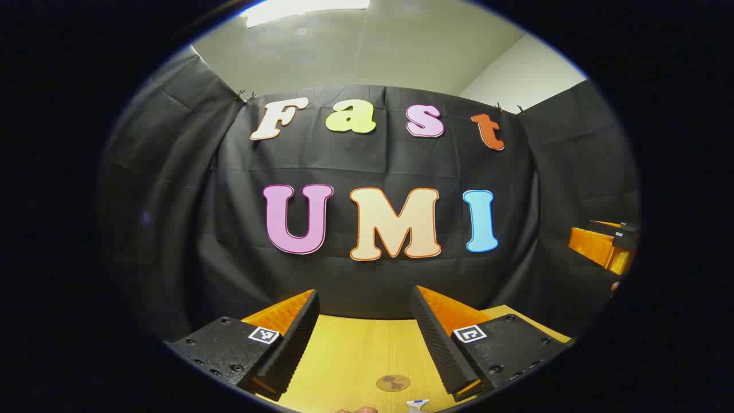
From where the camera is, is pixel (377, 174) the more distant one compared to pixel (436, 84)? no
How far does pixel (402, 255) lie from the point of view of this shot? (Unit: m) 0.666
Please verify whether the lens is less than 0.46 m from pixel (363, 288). no
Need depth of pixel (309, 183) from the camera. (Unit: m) 0.679
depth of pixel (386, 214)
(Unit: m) 0.678
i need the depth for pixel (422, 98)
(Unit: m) 0.736
